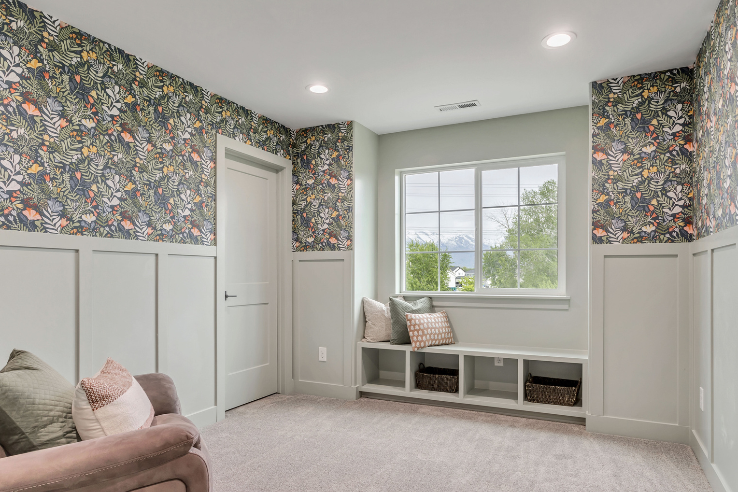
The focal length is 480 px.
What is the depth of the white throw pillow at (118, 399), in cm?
151.8
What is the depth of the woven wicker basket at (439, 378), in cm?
403.1
